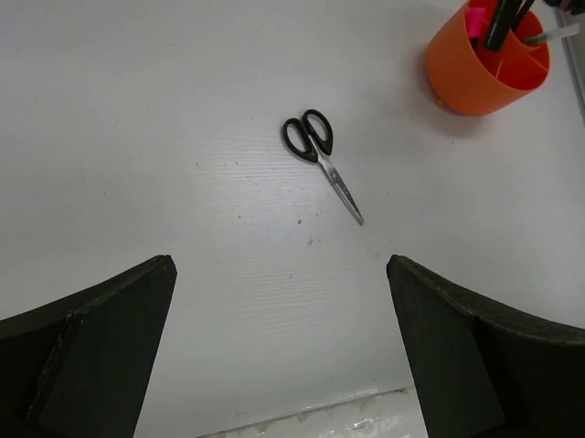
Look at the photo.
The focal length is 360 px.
How far to the side of the end effector does the orange organiser @ column 478, row 82 lie? I need it in mm. Use signs: + is right. -> 247
how far in front of the tool tip is the orange organiser @ column 478, row 82, along the approach
I need it in mm. -> 353
